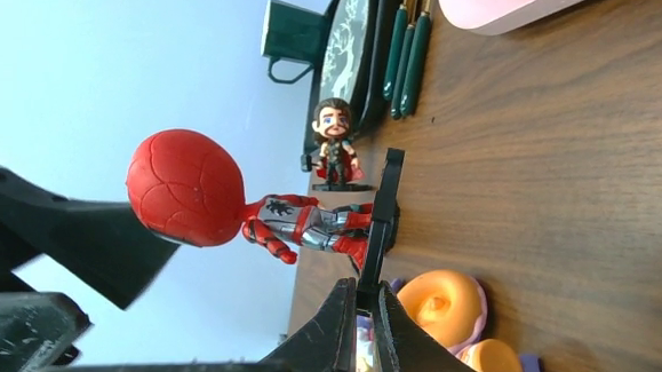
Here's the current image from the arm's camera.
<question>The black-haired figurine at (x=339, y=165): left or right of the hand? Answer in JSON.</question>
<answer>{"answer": "left"}</answer>
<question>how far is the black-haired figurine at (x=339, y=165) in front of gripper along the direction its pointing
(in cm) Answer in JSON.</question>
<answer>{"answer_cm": 27.1}</answer>
